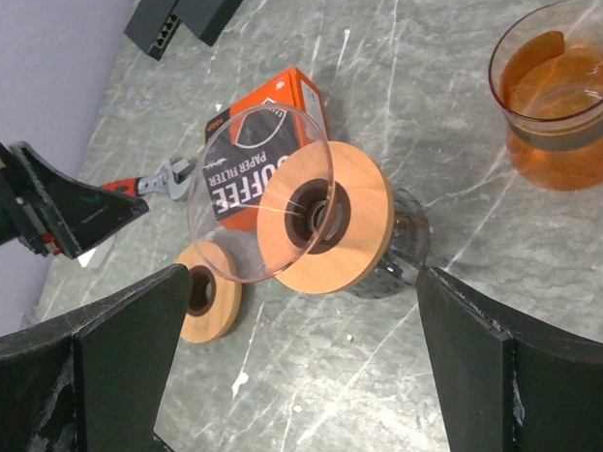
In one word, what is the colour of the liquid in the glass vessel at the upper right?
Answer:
Amber
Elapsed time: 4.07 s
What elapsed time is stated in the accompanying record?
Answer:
4.07 seconds
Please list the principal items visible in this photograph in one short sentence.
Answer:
The photograph shows glass vessels, wooden ring-shaped pieces, a printed box, an adjustable wrench and black gripper parts on a marbled surface.
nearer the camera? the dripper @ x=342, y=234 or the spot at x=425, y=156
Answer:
the dripper @ x=342, y=234
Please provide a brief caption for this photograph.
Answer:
Coffee-making items on a grey marbled surface
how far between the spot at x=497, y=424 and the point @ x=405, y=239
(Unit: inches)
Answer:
10.7 inches
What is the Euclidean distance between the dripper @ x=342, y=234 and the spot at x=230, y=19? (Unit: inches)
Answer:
17.4 inches
